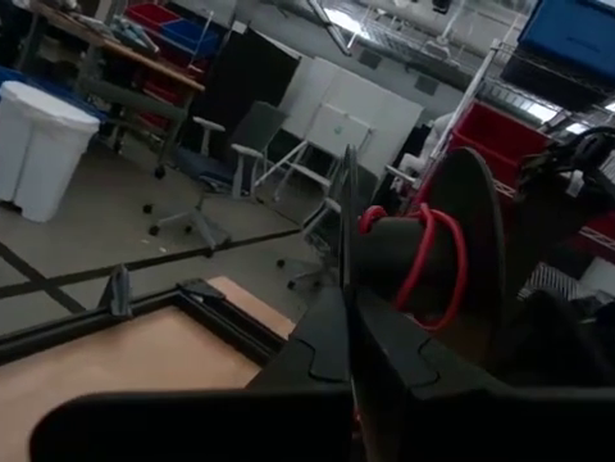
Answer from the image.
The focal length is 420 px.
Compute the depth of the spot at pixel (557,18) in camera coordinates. ~4.8 ft
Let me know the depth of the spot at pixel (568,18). ~4.8 ft
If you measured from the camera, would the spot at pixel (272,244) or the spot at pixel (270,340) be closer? the spot at pixel (270,340)
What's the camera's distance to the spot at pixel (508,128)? ~5.9 ft
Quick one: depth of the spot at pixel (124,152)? ~13.7 ft
